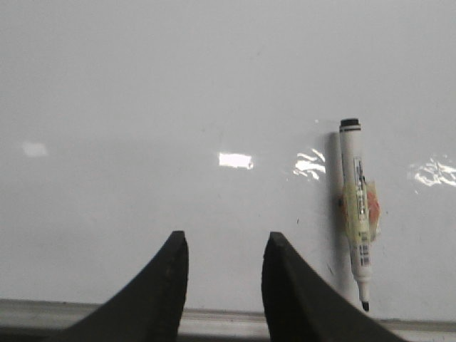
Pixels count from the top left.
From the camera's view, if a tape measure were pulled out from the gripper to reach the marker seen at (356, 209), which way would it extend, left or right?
right
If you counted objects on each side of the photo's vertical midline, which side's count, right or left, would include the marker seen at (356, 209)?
right
